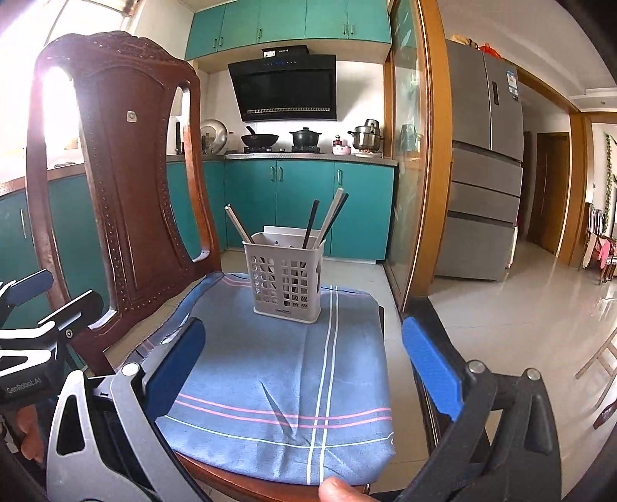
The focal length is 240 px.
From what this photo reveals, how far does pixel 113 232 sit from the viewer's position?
10.99 inches

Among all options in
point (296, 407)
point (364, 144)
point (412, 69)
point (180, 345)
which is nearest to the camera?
point (180, 345)

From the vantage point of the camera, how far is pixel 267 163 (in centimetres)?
160.4

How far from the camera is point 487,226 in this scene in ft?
4.32

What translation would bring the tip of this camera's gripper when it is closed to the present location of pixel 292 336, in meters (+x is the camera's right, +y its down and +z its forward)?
(-0.023, 0.117, 0.274)

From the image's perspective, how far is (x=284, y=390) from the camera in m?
0.28

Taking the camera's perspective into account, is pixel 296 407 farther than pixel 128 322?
No

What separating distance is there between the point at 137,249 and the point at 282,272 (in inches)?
10.19

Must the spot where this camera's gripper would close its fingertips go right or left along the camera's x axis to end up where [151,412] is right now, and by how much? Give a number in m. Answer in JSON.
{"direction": "left", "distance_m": 0.050}

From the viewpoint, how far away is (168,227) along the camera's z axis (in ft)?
1.30

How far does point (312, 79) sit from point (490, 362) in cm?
219.8

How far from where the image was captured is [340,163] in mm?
1539

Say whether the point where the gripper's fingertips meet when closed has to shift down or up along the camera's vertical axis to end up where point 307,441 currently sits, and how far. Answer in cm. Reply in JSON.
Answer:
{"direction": "down", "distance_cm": 18.1}

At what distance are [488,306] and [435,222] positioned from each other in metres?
0.72

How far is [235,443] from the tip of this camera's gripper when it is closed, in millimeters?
215

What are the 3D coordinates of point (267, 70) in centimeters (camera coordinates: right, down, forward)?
(-30.1, -144.9, 150.8)

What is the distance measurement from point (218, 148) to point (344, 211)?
107.2 cm

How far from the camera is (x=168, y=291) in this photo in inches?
15.21

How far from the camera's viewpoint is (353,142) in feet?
5.98

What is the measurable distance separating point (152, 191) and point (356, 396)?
46.4cm

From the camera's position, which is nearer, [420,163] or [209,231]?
[209,231]

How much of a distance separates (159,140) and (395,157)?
63.99 inches

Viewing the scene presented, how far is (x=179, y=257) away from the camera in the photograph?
1.390ft

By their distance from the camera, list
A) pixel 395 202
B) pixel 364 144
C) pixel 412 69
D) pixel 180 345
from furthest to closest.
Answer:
pixel 364 144 > pixel 395 202 > pixel 412 69 > pixel 180 345

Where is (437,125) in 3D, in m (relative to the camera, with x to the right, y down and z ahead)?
(0.671, -0.626, 0.936)

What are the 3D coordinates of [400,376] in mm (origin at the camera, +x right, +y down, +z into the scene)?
(374, 494, 781)
